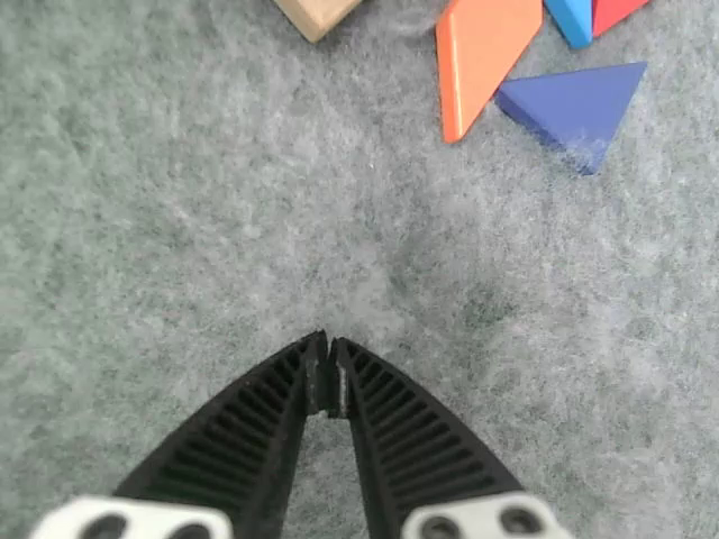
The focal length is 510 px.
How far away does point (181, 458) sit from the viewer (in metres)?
0.084

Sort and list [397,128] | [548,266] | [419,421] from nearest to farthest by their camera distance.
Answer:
[419,421] → [397,128] → [548,266]

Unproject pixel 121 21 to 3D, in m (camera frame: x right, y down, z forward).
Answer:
(-0.055, -0.055, 0.113)

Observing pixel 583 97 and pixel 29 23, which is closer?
pixel 29 23

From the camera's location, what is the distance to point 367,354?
0.396 ft

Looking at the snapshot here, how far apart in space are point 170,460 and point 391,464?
0.036 m

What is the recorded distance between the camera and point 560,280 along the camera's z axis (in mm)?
172

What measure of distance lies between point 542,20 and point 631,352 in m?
0.121

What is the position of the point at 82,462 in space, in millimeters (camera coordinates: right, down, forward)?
(-64, 42, 112)

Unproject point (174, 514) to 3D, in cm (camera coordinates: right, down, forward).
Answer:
(-2.7, 3.4, 7.0)

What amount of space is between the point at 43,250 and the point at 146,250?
20 millimetres

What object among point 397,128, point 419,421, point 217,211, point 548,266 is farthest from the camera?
point 548,266

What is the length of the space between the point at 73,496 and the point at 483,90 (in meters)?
0.145

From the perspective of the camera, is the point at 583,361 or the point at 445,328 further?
the point at 583,361

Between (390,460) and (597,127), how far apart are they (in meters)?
0.132

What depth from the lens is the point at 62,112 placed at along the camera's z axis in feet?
0.356

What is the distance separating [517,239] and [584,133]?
1.62 inches

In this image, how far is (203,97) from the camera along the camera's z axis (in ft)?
0.396

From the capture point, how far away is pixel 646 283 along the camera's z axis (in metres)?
0.190

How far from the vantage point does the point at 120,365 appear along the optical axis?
11.5 cm

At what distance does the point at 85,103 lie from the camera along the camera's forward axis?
110mm

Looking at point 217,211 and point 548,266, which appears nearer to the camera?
point 217,211

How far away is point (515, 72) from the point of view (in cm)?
16.1
